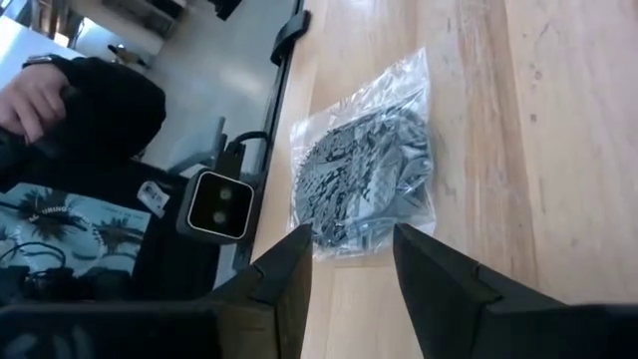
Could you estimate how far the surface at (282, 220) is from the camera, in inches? 9.8
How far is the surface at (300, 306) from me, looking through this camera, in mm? 81
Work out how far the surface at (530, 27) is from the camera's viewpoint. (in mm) 152
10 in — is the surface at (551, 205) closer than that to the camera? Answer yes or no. Yes.
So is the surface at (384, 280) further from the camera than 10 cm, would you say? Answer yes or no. Yes.
